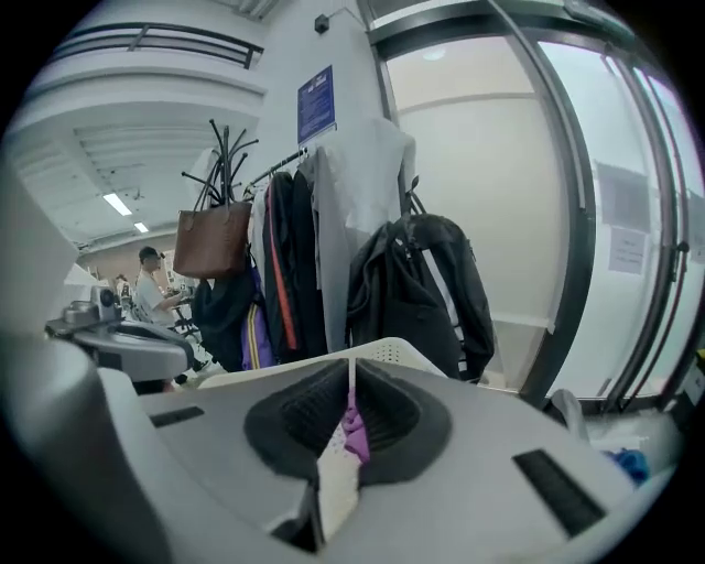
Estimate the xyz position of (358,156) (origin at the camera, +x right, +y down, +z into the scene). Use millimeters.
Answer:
(26, -418, 492)

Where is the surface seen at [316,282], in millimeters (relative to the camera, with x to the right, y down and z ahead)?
(-108, 10, 517)

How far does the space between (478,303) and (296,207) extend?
59.4 centimetres

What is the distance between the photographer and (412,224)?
0.418 metres

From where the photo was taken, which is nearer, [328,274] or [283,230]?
[328,274]

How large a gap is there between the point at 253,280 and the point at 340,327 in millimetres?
406

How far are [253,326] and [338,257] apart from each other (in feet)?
1.570

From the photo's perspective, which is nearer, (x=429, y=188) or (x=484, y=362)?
(x=484, y=362)

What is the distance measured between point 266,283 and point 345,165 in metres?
0.513

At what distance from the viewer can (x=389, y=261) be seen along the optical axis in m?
0.384

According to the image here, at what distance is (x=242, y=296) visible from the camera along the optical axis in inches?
23.02

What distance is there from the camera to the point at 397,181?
1.537 ft

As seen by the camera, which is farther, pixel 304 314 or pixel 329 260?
pixel 304 314

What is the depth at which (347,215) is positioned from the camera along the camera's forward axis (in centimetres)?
54.9

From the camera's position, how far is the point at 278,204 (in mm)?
501

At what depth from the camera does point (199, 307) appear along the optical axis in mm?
499

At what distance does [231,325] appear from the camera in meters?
0.581
